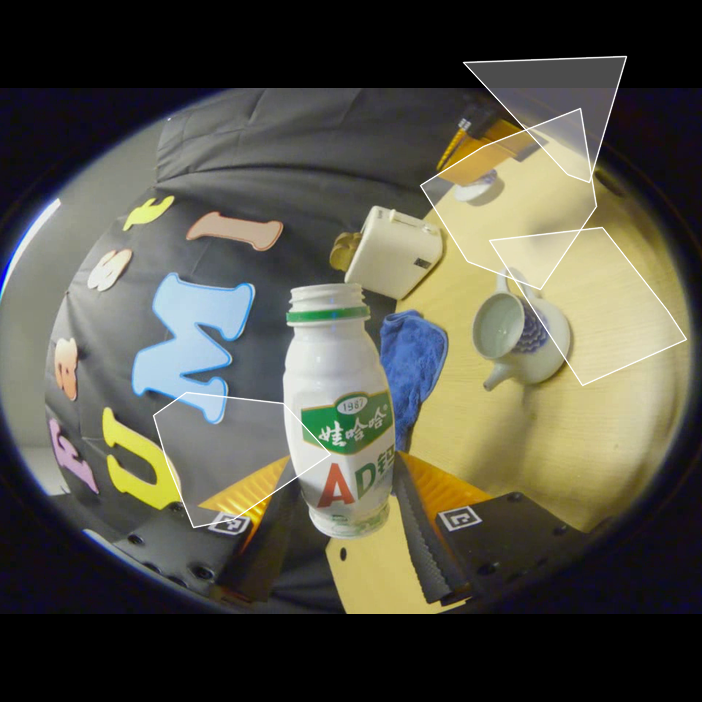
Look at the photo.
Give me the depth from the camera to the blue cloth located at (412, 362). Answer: 41.3 cm
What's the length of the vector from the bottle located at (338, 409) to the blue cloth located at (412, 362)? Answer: 34.5 cm
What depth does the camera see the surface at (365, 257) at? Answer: 43.8 cm
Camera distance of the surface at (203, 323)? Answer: 45.4 cm
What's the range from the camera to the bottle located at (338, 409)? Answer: 8.9 cm
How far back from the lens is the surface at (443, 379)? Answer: 33.0 cm
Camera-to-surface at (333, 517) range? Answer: 10.3 cm
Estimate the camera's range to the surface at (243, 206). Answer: 53.5 cm
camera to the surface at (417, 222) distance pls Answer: 37.7 cm
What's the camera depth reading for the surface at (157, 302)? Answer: 42.8 cm
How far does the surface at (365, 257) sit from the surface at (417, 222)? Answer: 14.0 cm
